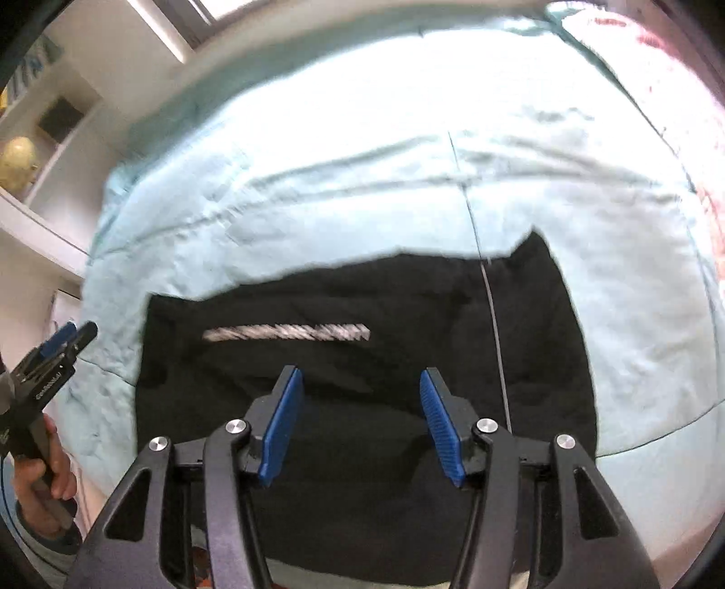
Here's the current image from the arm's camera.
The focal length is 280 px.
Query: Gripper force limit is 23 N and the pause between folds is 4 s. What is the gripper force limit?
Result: 23 N
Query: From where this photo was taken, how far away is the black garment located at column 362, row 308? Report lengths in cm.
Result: 21.3 centimeters.
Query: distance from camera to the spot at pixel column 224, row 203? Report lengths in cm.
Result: 43.7 centimeters.
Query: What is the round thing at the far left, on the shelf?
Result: It is a yellowish, ball-shaped object.
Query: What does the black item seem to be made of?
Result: It seems to be made of soft fabric.
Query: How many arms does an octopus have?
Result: Eight arms
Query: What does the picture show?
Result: A black garment lies spread on a pale blue quilted cover, with black and blue gripper fingers in front and a hand holding another gripper at the left.
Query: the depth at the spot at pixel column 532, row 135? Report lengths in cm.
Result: 29.3 centimeters.
